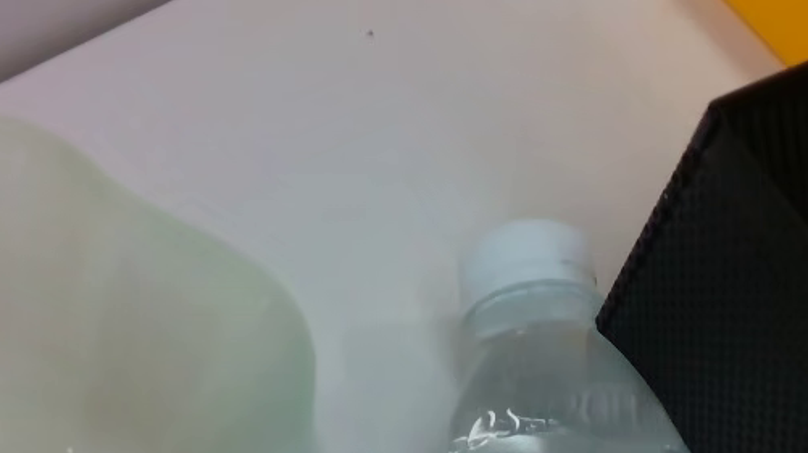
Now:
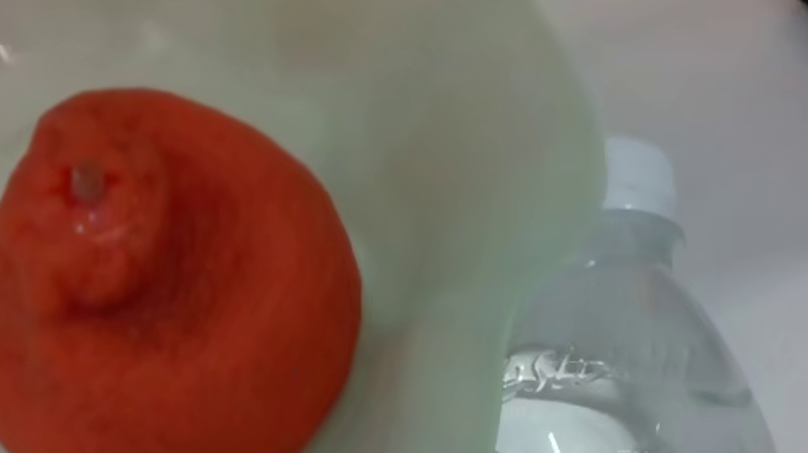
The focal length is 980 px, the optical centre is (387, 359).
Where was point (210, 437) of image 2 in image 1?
out of view
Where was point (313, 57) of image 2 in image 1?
[120, 431]
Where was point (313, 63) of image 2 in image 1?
[120, 437]
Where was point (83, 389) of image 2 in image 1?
out of view
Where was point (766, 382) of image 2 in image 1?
out of view
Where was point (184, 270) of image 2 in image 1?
out of view
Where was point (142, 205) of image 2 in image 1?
out of view
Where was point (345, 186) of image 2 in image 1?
out of view
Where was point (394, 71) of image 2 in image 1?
out of view
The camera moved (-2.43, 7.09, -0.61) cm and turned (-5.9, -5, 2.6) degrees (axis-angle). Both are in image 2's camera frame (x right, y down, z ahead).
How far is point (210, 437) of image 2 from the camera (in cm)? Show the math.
In image 1: out of view, so can't triangulate
Estimated depth ≈ 18.7 cm
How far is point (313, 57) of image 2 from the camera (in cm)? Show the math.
In image 1: (120, 431)
Lens distortion: small
Corrected for the turn = (120, 431) rotated by (5.9, 5, -2.6) degrees = (212, 339)
Disparity in y = 339 - 57 = 282 px
Pixels from centre = 339 - 359 = -20 px
Depth = (focal length * move down - pixels from centre * move ahead) / disparity = (980 * 7.09 - (-20) * (-0.61)) / 282 = (6948.2 - 12.2) / 282 = 6936 / 282 = 24.6 cm
